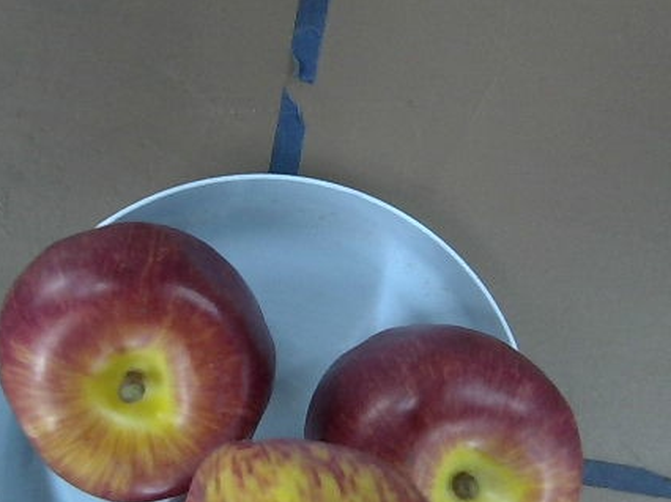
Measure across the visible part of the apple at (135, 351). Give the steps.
True span ~ 7.0 cm
Opposite edges: (30, 440), (234, 269)
Span in the image = sqrt((234 - 30)**2 + (440 - 269)**2) = 266 px
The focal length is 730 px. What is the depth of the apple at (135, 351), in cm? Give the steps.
Distance = focal length * true span / span in the image = 730 * 7.0 / 266 = 19.2 cm
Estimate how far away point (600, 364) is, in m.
0.267
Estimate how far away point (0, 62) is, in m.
0.243
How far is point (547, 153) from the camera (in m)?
0.256
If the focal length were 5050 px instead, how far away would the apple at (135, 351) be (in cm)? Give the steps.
Distance = focal length * true span / span in the image = 5050 * 7.0 / 266 = 132.9 cm
